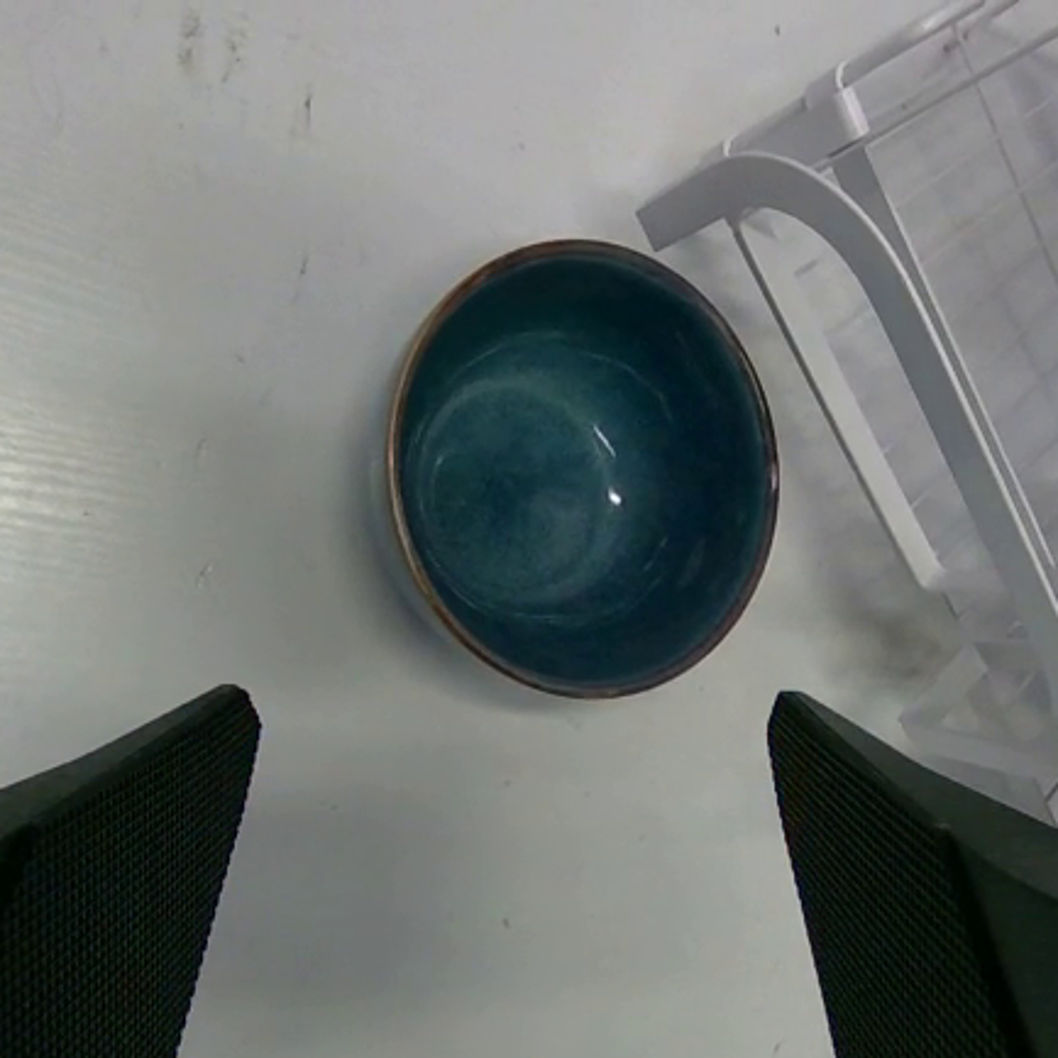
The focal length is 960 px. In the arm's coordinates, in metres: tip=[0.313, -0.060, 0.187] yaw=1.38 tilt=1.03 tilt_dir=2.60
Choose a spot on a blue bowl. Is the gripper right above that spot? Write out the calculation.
Blue bowl: pixel (585, 453)
Going straight down, the gripper lands at: (253, 672)
Gap right in the picture ≈ 0.117 m
Gap up in the picture ≈ 0.081 m
Picture right, in the arm's axes = (cos(yaw), sin(yaw)) = (cos(1.38), sin(1.38)) = (0.190, 0.982)
Picture up, in the arm's axes = (-sin(yaw), cos(yaw)) = (-0.982, 0.190)
Move = gap right * picture right + gap up * picture up = 0.117 * (0.190, 0.982) + 0.081 * (-0.982, 0.190) = (-0.057, 0.130) m
Goal = tip + move = (0.313, -0.060) + (-0.057, 0.130) = (0.256, 0.070) m
Distance to move = sqrt((-0.057)^2 + 0.130^2) = 0.142 m
Lined up (within 0.02 m)? 0.142 >= 0.02, so no
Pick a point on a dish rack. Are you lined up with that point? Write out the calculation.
Dish rack: pixel (966, 218)
Going straight down, the gripper lands at: (253, 672)
Gap right in the picture ≈ 0.337 m
Gap up in the picture ≈ 0.222 m
Picture right, in the arm's axes = (cos(yaw), sin(yaw)) = (cos(1.38), sin(1.38)) = (0.190, 0.982)
Picture up, in the arm's axes = (-sin(yaw), cos(yaw)) = (-0.982, 0.190)
Move = gap right * picture right + gap up * picture up = 0.337 * (0.190, 0.982) + 0.222 * (-0.982, 0.190) = (-0.154, 0.373) m
Goal = tip + move = (0.313, -0.060) + (-0.154, 0.373) = (0.159, 0.313) m
Distance to move = sqrt((-0.154)^2 + 0.373^2) = 0.404 m
Lined up (within 0.02 m)? 0.404 >= 0.02, so no
